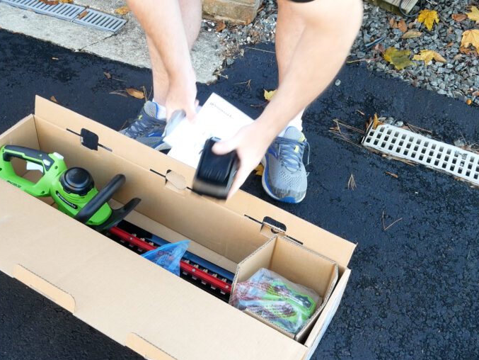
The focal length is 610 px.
Tell me the distance from the viewpoint to the sneaker at (286, 167). [feet] Format: JSON
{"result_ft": 5.8}

In terms of depth, which comes first from the camera: the white paper booklet or the clear plastic bag at (276, 300)? Format: JSON
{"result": "clear plastic bag"}

Is the spot at pixel (114, 64) nearer to the camera than the black battery pack, or the other way round? Format: JSON
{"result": "black battery pack"}

Tell me the distance from the viewpoint to the spot at pixel (382, 234). [feet] Format: JSON
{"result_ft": 5.8}

Say whether the spot at pixel (81, 186) sits closer to the lens than the spot at pixel (216, 308) does. Format: JSON
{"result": false}

